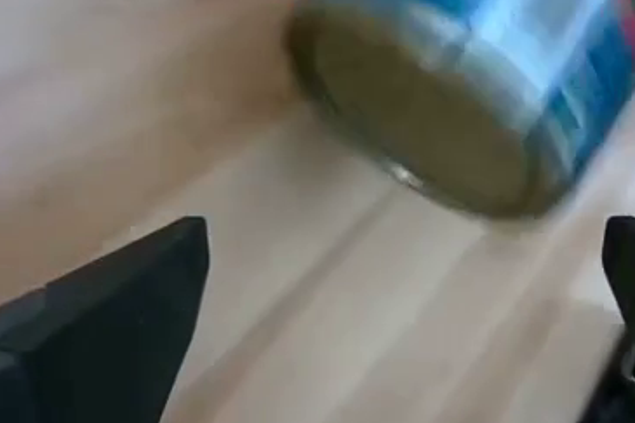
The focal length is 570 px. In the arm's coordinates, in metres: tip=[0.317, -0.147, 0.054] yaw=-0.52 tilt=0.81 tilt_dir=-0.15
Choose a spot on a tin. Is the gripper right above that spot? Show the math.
Tin: at (474, 30)
Where the gripper would land: (241, 199)
Offset right in the picture ≈ 0.008 m
Offset up in the picture ≈ 0.040 m
Picture right, in the arm's axes = (cos(yaw), sin(yaw)) = (cos(-0.52), sin(-0.52)) = (0.868, -0.497)
Picture up, in the arm's axes = (-sin(yaw), cos(yaw)) = (0.497, 0.868)
Move = offset right × picture right + offset up × picture up = 0.008 × (0.868, -0.497) + 0.040 × (0.497, 0.868) = (0.027, 0.031) m
New position = tip + move = (0.317, -0.147) + (0.027, 0.031) = (0.344, -0.116) m
Distance to move = √(0.027² + 0.031²) = 0.041 m
Lined up (within 0.02 m)? 0.041 ≥ 0.02, so no
